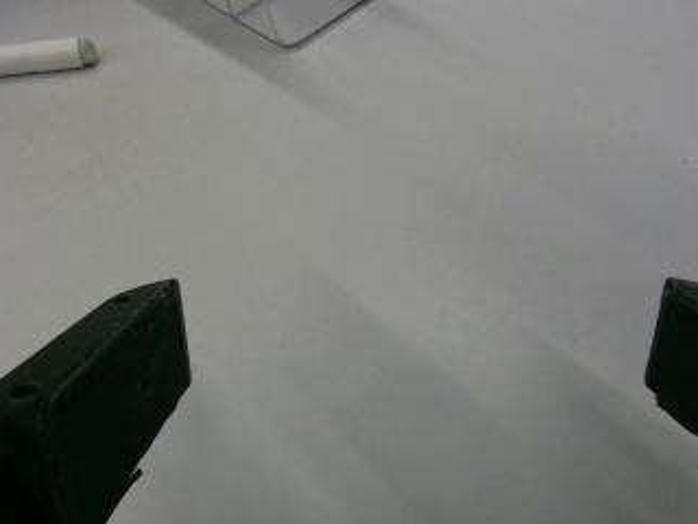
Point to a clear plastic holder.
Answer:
(286,18)

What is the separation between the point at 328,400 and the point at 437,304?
0.131 feet

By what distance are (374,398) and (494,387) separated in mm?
31

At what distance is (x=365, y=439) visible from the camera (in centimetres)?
11.7

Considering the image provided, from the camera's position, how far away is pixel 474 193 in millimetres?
151

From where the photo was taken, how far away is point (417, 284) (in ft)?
0.450

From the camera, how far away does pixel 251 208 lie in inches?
6.40

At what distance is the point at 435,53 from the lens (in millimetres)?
191

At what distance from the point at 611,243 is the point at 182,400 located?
0.423ft

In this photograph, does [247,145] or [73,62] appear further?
[73,62]

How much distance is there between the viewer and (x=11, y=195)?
18.6 centimetres

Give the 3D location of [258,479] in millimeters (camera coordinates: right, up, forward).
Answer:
(-22, -53, 117)

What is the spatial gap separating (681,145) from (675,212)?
0.029 meters

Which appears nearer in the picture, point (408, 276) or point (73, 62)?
point (408, 276)

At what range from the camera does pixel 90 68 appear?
8.83 inches

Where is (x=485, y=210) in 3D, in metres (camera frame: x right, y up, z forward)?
(0.043, 0.016, 0.147)

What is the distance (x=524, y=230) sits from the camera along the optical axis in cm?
14.1

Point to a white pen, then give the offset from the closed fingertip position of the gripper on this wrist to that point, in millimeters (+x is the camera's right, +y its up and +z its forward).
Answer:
(3, 60), offset (-171, 98, 109)

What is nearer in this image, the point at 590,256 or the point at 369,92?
the point at 590,256
